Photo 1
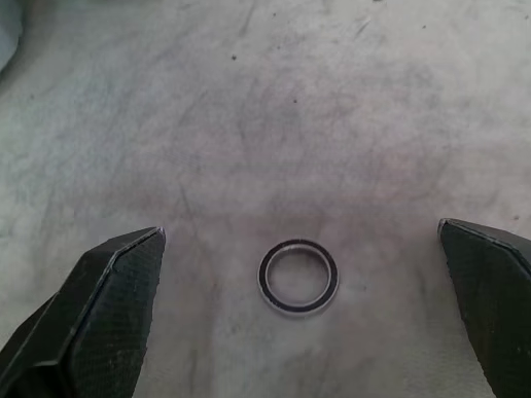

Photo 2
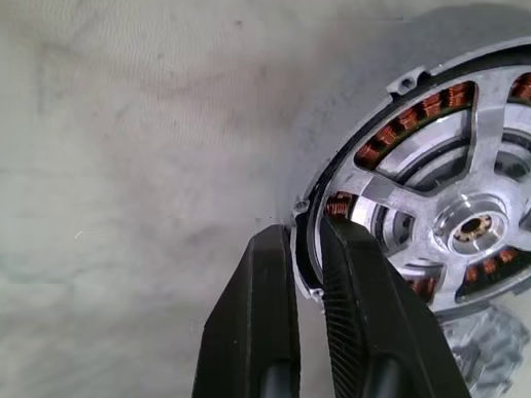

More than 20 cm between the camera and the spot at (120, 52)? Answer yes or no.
No
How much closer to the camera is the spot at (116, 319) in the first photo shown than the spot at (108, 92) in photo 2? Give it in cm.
3.6 cm
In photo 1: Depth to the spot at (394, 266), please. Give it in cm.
10.3 cm
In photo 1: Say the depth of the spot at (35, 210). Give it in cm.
11.9 cm
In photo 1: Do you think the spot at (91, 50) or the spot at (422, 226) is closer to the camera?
The spot at (422, 226)
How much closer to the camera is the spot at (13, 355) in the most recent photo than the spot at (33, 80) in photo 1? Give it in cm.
2.2 cm
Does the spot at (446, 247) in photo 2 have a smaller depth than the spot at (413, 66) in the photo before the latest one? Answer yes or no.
Yes
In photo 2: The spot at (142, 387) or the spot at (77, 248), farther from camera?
The spot at (142, 387)
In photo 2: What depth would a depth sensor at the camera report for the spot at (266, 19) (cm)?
11.0 cm
